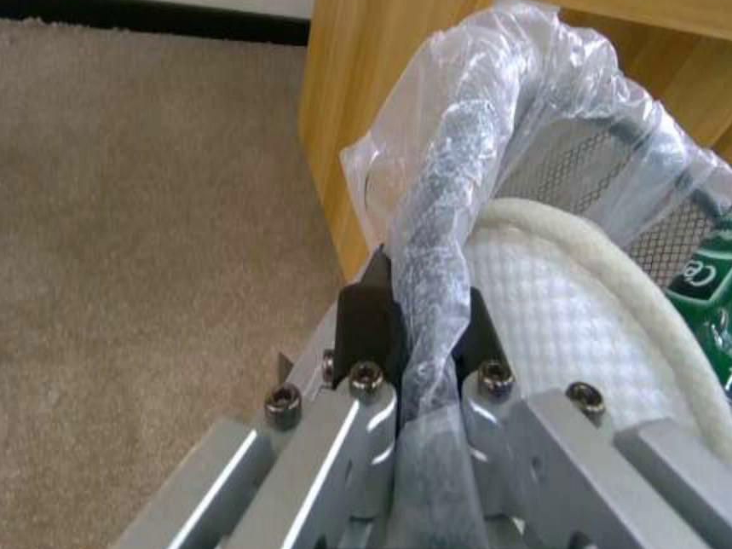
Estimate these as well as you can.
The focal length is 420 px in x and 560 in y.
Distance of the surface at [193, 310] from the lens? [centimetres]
Approx. 51.5 cm
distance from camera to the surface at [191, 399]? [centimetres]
Approx. 45.9 cm
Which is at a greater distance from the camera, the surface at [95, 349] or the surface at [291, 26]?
The surface at [291, 26]
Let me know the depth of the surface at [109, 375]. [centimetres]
Approx. 44.5 cm
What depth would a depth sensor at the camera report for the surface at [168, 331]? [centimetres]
Approx. 49.0 cm
